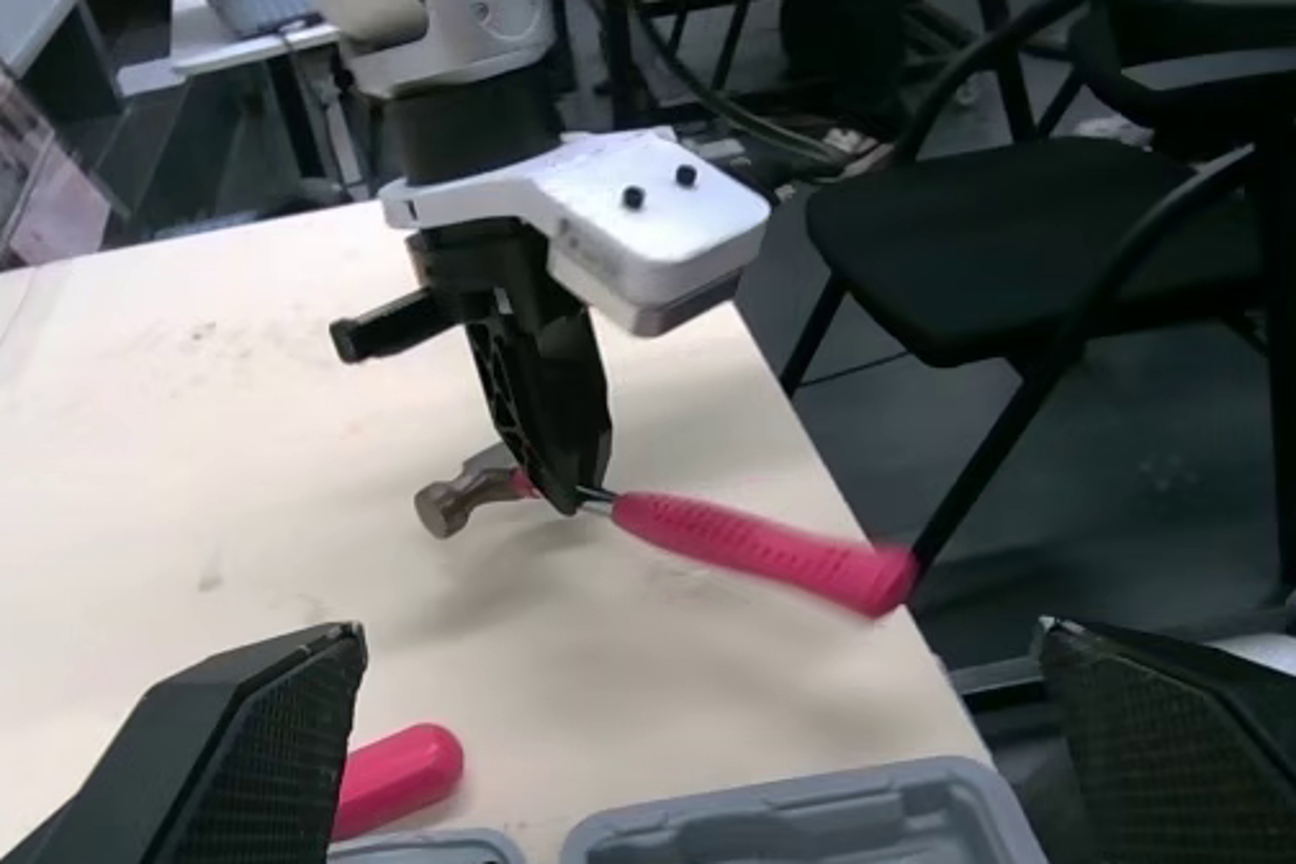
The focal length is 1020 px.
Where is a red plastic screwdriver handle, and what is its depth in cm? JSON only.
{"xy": [865, 577], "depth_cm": 29.0}
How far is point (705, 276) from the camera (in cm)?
24.6
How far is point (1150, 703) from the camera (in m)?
0.084
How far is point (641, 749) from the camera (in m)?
0.301
